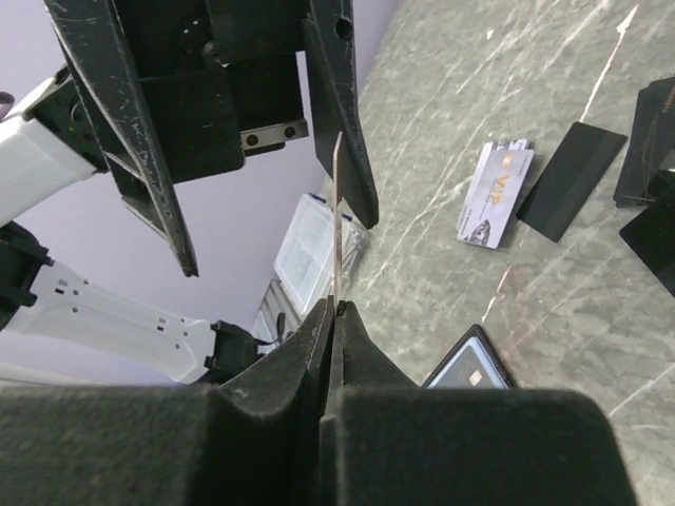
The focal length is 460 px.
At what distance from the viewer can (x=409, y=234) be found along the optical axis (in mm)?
508

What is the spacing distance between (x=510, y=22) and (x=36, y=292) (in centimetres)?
53.6

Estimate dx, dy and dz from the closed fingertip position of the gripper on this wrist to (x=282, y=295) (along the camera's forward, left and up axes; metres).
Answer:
(0.661, 0.097, -0.057)

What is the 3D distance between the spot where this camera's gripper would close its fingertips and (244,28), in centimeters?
13.2

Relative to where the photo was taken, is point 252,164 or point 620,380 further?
point 252,164

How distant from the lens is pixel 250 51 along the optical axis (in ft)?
0.670

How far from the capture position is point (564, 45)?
1.245 ft

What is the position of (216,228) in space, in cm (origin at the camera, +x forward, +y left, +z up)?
(82.2, 21.4, 4.4)

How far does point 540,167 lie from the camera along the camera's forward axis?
1.193ft

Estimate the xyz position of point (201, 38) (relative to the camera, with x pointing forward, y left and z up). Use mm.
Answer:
(204, 60, 95)

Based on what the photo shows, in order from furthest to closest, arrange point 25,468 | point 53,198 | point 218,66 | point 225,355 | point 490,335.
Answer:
point 53,198 > point 225,355 > point 490,335 > point 218,66 > point 25,468

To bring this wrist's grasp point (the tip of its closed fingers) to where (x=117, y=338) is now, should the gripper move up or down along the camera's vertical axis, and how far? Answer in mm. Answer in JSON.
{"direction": "down", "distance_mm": 72}

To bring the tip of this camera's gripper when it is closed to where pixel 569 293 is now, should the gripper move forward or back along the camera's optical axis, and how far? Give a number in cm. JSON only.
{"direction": "forward", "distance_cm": 15.5}

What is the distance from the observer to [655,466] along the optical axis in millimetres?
228

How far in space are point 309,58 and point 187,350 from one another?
0.412 meters

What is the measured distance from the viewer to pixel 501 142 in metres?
0.403

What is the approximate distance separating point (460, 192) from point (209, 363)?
0.341 metres

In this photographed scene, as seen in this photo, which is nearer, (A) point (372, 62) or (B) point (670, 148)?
(B) point (670, 148)

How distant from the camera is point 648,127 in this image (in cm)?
28.5

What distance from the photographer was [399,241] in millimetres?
522

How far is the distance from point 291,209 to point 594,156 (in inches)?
23.46

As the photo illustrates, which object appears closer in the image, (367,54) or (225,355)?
(225,355)

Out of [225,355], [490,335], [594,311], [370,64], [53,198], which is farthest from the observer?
[370,64]

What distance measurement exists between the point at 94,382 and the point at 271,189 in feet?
1.549

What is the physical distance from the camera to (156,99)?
0.661 ft

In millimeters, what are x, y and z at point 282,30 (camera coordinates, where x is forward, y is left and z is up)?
(204, 25, 99)

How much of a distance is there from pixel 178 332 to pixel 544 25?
19.33 inches
